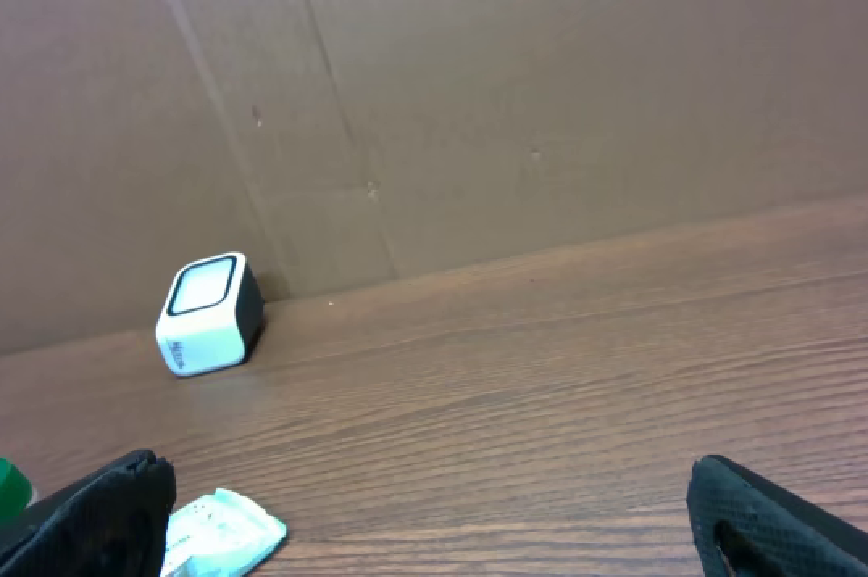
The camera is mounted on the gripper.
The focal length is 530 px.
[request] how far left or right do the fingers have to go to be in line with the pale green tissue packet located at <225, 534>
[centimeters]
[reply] 13.3 centimeters to the left
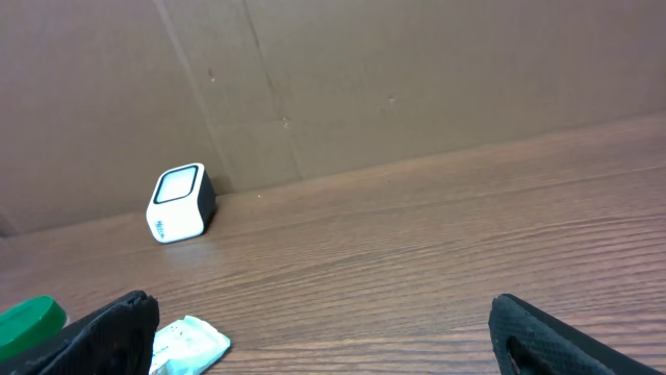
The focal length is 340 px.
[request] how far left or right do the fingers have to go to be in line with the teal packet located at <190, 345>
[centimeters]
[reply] 13.3 centimeters to the left
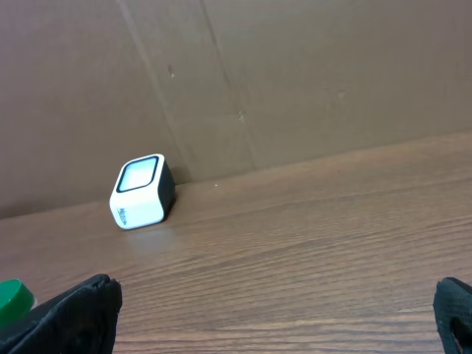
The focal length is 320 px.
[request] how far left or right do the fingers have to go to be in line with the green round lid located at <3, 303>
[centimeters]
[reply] 27.6 centimeters to the left
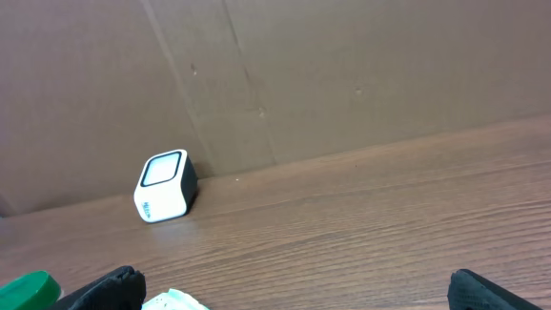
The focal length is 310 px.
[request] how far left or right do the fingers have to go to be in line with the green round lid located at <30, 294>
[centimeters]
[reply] 27.6 centimeters to the left
